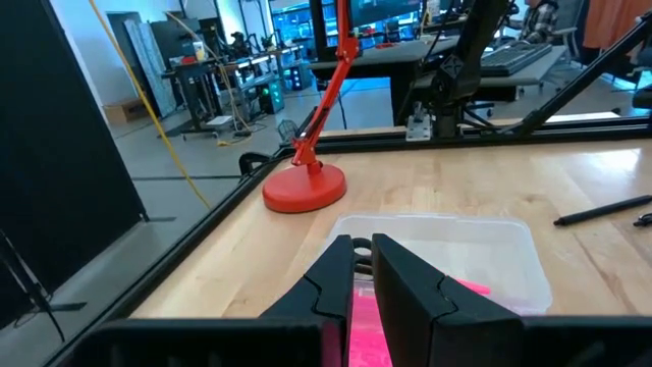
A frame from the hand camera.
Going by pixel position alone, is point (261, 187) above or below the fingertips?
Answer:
Above.
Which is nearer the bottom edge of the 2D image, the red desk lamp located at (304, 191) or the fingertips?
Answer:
The fingertips.
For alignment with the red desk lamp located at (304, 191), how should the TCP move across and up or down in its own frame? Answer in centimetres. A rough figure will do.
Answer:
Left by 5 centimetres / down by 14 centimetres.
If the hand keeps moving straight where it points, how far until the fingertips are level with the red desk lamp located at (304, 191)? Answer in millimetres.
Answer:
Approx. 419 millimetres.
